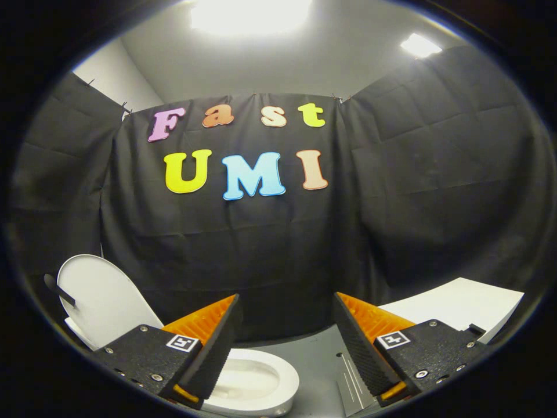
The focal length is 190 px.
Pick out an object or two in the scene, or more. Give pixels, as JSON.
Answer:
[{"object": "short dark bar", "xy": [58, 289]}, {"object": "grey floor", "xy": [319, 360]}, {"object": "white slab", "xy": [453, 302]}, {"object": "toilet", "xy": [256, 383]}]

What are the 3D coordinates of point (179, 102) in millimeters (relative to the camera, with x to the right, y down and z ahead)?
(-843, -1027, 1192)

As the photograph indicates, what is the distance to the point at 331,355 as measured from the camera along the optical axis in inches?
31.49

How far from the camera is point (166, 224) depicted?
100.5 centimetres

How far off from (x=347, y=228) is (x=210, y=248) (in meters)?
0.833

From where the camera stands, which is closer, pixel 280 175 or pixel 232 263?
pixel 232 263

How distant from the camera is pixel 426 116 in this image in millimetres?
619

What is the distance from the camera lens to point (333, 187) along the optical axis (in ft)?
3.912

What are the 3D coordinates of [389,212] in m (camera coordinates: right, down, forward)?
(0.582, 0.018, 0.887)

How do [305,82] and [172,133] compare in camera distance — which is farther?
[305,82]

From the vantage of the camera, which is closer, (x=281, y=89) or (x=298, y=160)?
(x=298, y=160)

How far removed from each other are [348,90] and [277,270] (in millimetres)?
2551

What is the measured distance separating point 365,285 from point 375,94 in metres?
1.454

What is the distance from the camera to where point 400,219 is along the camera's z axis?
816 millimetres

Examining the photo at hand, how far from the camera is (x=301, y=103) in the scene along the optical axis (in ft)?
4.330

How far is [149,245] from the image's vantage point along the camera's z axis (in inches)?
37.61

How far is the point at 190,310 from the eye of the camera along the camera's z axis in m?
0.933

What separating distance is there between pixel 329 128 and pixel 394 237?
3.256ft
